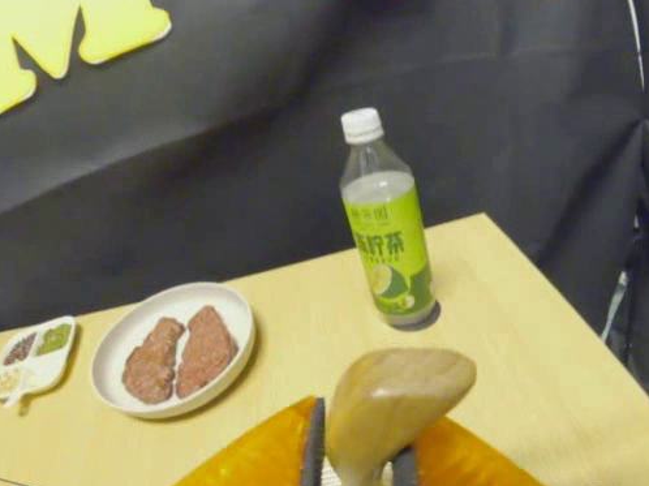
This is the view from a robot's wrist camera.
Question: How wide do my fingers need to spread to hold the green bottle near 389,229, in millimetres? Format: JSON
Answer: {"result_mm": 60}

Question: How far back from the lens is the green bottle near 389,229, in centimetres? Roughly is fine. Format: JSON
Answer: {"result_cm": 33}

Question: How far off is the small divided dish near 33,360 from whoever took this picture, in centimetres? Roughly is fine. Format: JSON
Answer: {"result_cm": 43}

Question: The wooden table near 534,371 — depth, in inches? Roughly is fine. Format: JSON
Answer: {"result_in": 12}

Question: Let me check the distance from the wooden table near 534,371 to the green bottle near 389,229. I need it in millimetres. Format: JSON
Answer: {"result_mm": 178}

